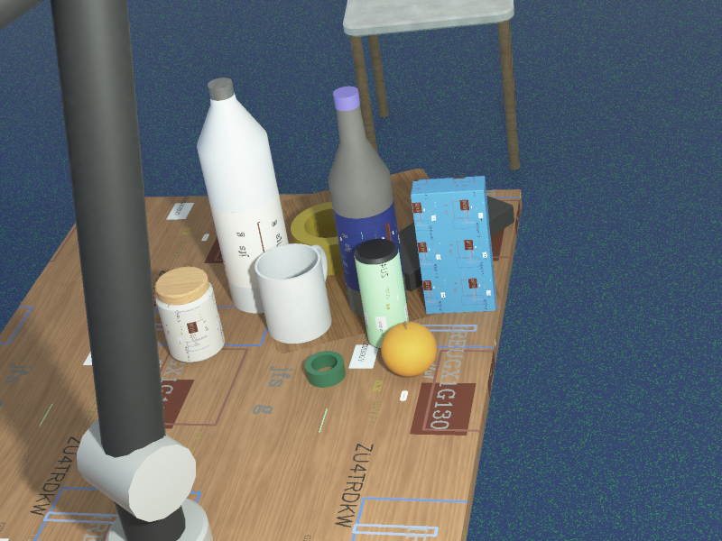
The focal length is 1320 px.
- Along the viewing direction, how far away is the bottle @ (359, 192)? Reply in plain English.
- The camera is separated from the bottle @ (359, 192) by 1.57 m.
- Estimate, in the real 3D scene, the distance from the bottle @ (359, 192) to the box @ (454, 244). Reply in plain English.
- distance from the bottle @ (359, 192) to the box @ (454, 244) is roughly 0.13 m
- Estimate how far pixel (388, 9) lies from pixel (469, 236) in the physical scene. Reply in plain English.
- Measured in 3D, the distance from pixel (469, 236) to pixel (388, 9) is 1.94 m.
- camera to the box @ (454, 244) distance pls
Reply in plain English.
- The box @ (454, 244) appears at a camera distance of 1.60 m.
